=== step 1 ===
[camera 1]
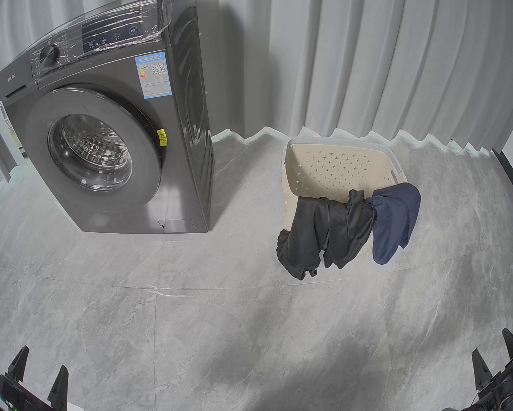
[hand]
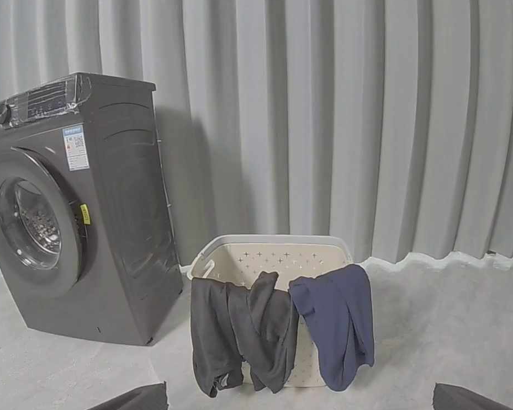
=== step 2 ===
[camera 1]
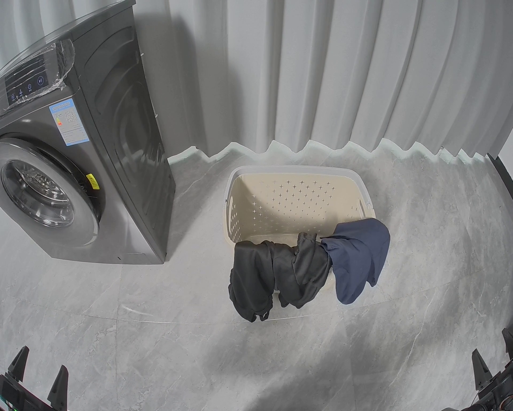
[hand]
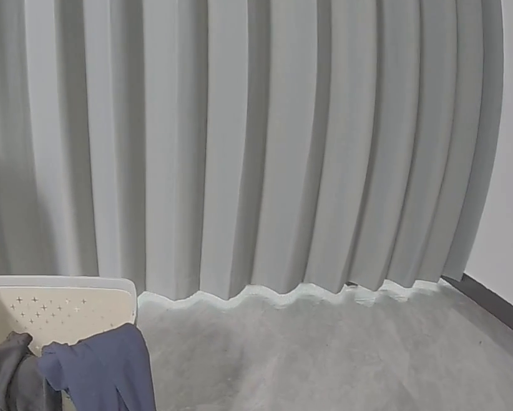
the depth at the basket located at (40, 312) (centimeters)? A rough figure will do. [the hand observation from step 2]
60 centimeters

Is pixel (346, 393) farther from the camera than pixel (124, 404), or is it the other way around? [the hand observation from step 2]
Pixel (346, 393)

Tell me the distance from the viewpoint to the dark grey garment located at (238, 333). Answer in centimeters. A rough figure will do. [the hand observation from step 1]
58 centimeters

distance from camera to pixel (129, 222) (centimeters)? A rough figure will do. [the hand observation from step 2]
105 centimeters

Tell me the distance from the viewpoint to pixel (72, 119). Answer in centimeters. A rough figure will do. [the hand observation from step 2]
91 centimeters

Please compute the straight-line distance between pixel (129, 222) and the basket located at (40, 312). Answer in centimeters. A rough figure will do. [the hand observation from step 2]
49 centimeters

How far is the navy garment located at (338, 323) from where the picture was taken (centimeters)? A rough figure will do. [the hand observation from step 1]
53 centimeters

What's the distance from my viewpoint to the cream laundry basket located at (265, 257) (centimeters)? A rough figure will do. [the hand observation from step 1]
84 centimeters

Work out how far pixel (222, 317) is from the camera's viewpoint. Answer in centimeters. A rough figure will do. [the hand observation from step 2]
115 centimeters

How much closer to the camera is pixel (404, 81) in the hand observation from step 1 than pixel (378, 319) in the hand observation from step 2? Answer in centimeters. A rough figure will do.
24 centimeters

